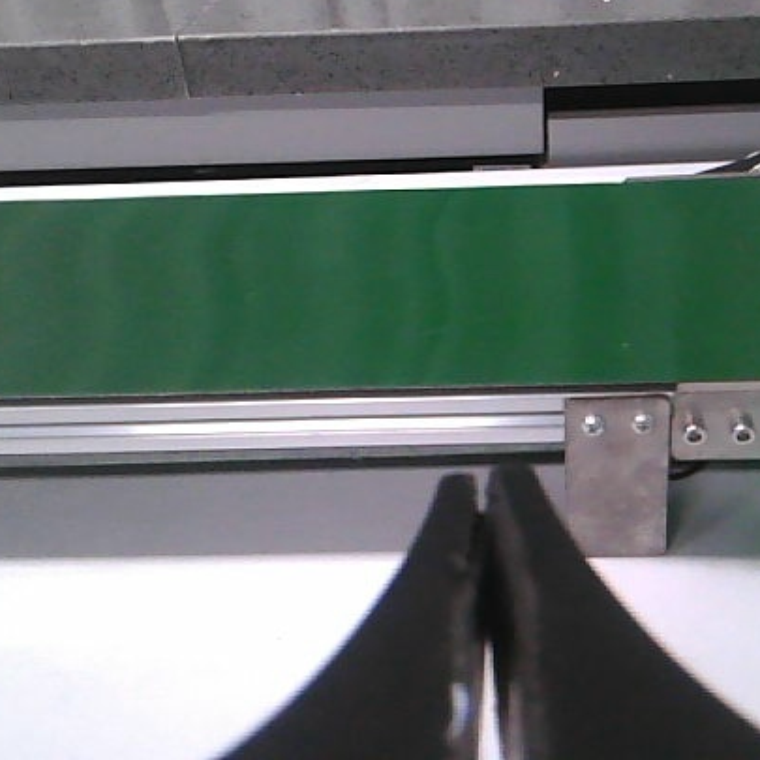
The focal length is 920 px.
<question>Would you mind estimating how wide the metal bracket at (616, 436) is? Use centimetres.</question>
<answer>3.3 cm</answer>
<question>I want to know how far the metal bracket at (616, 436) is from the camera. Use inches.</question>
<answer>11.6 in</answer>
